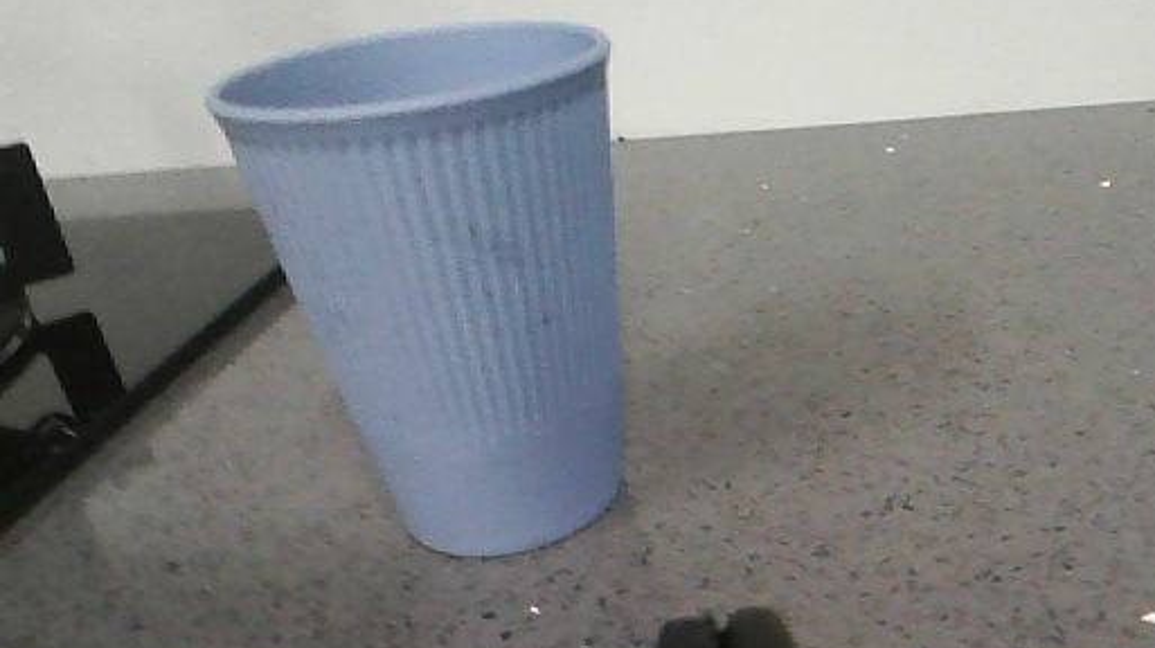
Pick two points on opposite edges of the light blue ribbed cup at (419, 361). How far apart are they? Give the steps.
Real span ≈ 12.1 cm
Edge pixels: (405, 32), (428, 544)
Span in pixels = √((428 − 405)² + (544 − 32)²) = 513 px
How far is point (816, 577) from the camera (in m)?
0.238
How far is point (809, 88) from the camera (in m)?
0.547
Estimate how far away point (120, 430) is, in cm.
33.8
